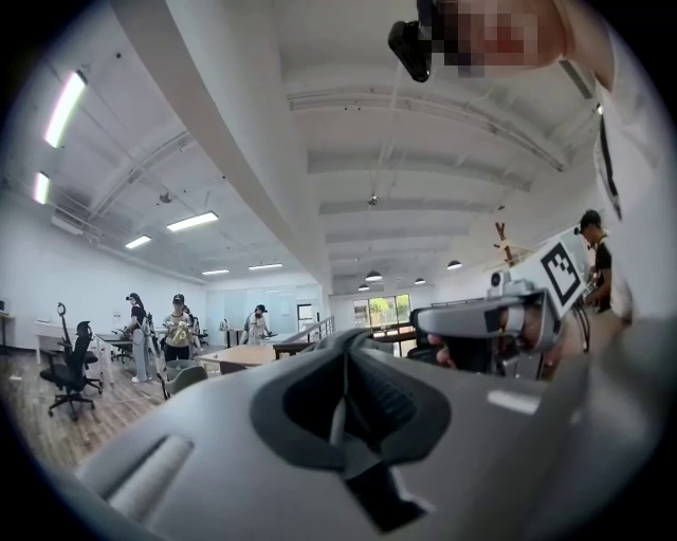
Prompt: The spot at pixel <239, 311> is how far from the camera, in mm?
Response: Maybe 5006 mm.

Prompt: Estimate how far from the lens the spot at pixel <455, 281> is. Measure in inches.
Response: Approximately 206.2 in.

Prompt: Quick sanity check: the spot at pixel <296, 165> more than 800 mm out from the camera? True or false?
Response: true

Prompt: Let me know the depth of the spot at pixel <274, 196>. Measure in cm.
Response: The camera is 120.8 cm from the spot at pixel <274, 196>.

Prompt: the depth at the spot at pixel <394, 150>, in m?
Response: I'd say 2.191 m.

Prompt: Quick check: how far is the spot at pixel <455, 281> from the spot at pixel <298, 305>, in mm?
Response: Somewhere around 5754 mm.

